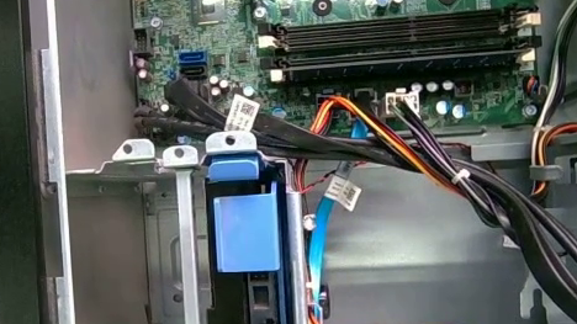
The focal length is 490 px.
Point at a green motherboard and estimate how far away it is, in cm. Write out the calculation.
Pixel: (189, 8)
Endpoints: (133, 12), (459, 12)
Apparent span = 459 - 133 = 326 px
Real span ≈ 20.0 cm
Distance = focal length · real span / apparent span = 490 · 20.0 / 326 = 30.1 cm
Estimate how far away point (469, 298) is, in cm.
31.1
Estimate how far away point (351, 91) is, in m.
0.291
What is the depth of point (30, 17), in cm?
15.9
